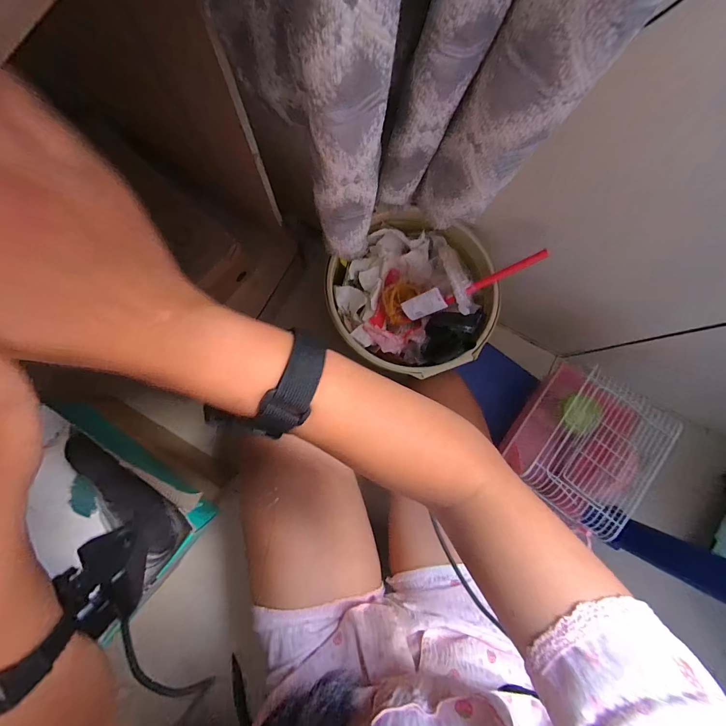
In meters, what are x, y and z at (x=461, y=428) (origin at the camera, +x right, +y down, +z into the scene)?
(0.070, 0.047, 0.247)

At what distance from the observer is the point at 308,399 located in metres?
0.197

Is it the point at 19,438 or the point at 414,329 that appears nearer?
the point at 19,438

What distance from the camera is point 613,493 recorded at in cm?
52.7

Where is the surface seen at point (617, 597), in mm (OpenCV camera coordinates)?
(130, 119, 177)

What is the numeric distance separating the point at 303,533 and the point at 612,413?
19.19 inches

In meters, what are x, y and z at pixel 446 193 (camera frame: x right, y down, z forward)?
(0.060, -0.120, 0.247)

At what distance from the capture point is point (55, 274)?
0.132 metres

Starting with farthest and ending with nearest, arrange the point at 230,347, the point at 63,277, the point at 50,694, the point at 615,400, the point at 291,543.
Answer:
the point at 615,400, the point at 291,543, the point at 50,694, the point at 230,347, the point at 63,277

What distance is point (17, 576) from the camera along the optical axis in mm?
168

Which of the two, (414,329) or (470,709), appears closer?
(470,709)

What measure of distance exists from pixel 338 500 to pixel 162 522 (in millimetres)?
323

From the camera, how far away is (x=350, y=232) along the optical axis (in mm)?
240

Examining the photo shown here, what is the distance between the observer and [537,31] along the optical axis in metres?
0.136

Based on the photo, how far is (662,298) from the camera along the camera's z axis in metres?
0.583

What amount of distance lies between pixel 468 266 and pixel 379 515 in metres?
0.414

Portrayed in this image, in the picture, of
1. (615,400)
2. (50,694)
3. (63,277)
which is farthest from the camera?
(615,400)

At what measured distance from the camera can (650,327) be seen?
60.2cm

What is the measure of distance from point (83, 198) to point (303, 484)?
39.1 centimetres

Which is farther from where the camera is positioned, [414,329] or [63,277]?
[414,329]

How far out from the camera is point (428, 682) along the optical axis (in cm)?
28.2

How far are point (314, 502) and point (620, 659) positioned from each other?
35.0 centimetres

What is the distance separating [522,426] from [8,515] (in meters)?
0.658
